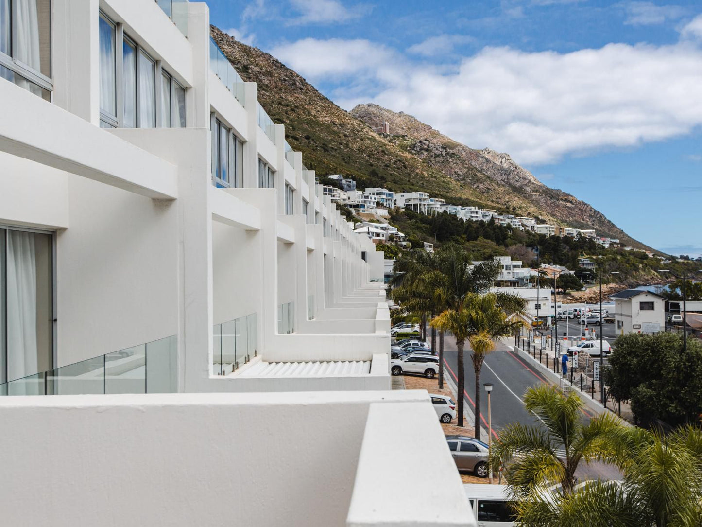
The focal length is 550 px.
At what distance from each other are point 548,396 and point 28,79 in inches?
430

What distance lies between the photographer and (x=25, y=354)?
7.60 m

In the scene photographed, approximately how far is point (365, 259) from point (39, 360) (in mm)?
66878

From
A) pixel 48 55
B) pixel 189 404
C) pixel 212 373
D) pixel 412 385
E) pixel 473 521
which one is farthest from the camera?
pixel 412 385

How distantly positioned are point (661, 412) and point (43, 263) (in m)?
28.4

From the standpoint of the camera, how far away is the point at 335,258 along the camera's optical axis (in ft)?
108

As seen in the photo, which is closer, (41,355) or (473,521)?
(473,521)

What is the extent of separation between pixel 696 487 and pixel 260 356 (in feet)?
29.8

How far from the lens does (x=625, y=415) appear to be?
101ft

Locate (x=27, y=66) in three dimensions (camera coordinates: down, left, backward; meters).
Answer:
(-2.65, 4.35, -7.37)

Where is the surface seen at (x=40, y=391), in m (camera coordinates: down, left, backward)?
(1.39, 3.40, -5.99)

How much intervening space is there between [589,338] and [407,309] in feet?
115

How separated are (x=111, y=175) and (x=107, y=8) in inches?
142

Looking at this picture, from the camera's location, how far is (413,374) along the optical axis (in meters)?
36.4

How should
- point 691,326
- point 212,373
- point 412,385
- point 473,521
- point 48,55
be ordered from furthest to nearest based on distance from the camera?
point 691,326
point 412,385
point 212,373
point 48,55
point 473,521

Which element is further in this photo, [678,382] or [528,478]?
[678,382]

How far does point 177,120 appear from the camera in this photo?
37.4 ft

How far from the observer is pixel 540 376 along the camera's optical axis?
40.2 meters

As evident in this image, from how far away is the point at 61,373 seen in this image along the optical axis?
618 centimetres

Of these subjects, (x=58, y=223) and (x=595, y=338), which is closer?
(x=58, y=223)

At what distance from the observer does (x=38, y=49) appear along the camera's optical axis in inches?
300

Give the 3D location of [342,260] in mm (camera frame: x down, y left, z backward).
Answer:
(-217, 567, -37625)

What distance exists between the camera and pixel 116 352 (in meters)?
7.06
